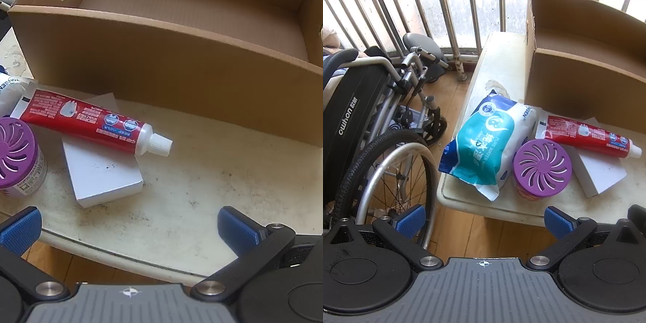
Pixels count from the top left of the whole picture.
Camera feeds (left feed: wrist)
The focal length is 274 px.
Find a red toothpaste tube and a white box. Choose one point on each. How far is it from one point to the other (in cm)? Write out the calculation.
Red toothpaste tube: at (92, 120), depth ≈ 23.4 cm
White box: at (99, 175), depth ≈ 23.3 cm
Gap in the image plane ≈ 4.8 cm
Depth gap = 23.4 - 23.3 = 0.1 cm
Straight-line distance = √(gap in the image plane² + depth gap²) = √(4.8² + 0.1²) = 4.8 cm
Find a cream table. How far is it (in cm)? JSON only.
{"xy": [243, 171], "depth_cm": 25.4}
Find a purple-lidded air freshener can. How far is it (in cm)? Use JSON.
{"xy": [5, 155], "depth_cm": 22.3}
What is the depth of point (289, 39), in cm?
34.9
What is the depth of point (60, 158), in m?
0.266
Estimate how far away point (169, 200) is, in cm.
24.7
